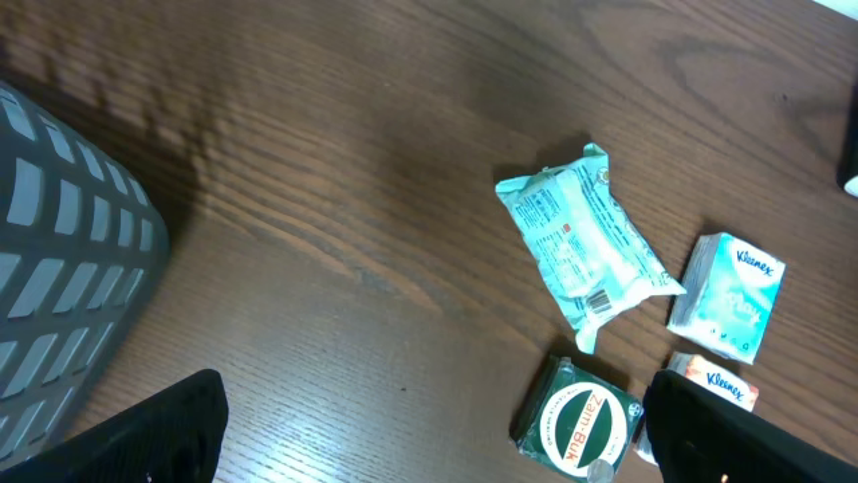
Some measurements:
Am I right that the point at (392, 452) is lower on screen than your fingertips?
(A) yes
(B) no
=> A
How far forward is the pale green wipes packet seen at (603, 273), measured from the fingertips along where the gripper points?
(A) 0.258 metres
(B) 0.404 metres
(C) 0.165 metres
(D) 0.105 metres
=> C
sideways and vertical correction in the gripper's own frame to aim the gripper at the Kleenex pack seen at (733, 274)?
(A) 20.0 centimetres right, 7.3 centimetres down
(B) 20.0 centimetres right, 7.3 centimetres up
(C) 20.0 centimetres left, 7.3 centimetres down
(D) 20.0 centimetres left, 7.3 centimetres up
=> A
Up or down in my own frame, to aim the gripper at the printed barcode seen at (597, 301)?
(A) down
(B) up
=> A
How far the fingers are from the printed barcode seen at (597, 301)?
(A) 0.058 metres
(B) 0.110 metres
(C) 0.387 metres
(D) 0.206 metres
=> D
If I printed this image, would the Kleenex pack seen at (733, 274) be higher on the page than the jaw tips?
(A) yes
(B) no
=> A
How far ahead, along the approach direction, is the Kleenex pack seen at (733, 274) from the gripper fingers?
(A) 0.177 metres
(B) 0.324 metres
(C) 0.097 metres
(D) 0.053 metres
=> A
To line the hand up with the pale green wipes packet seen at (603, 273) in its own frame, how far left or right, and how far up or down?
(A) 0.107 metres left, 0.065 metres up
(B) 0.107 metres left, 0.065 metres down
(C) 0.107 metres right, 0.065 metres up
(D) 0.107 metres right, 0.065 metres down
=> D
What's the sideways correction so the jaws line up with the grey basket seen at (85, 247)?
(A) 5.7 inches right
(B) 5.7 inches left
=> B
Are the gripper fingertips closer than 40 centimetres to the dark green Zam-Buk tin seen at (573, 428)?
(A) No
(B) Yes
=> B
